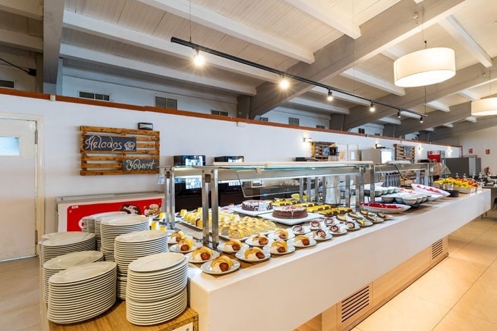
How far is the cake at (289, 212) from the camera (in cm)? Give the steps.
Edge pixels: (272, 212), (307, 212)
True size ≈ 32.1 cm
Apparent size = 307 - 272 = 35 px
Focal length ≈ 260 px
Depth = focal length × true size / apparent size = 260 × 32.1 / 35 = 238.5 cm
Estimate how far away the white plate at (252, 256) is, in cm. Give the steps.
Edge pixels: (235, 257), (270, 254)
True size ≈ 20.2 cm
Apparent size = √((270 - 235)² + (257 - 254)²) = 35 px
Depth = focal length × true size / apparent size = 260 × 20.2 / 35 = 150.1 cm
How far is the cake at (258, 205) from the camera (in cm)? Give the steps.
Edge pixels: (241, 205), (272, 206)
True size ≈ 33.5 cm
Apparent size = √((272 - 241)² + (206 - 205)²) = 31 px
Depth = focal length × true size / apparent size = 260 × 33.5 / 31 = 281.0 cm
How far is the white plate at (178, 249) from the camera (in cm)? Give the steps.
Edge pixels: (169, 247), (202, 245)
True size ≈ 20.5 cm
Apparent size = √((202 - 169)² + (247 - 245)²) = 33 px
Depth = focal length × true size / apparent size = 260 × 20.5 / 33 = 161.5 cm
